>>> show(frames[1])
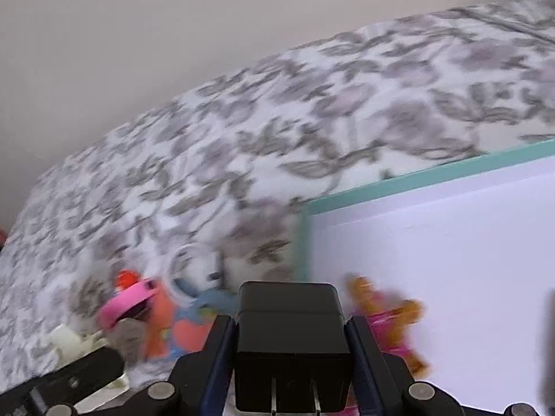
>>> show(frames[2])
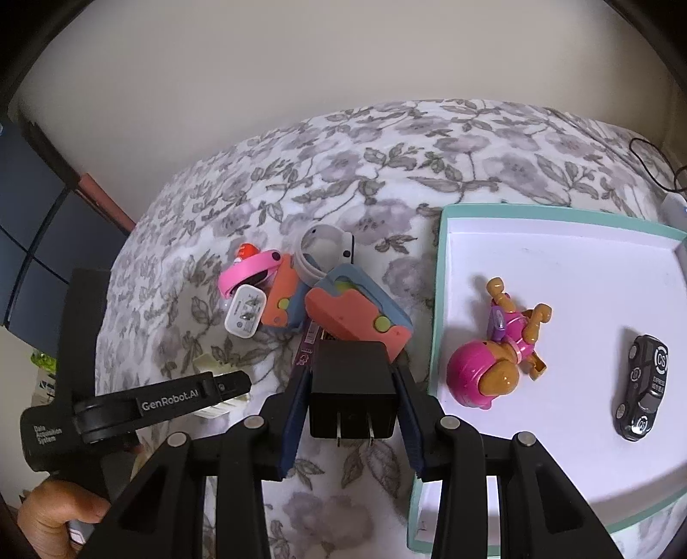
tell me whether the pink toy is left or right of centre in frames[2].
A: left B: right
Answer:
B
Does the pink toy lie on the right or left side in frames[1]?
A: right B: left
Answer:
B
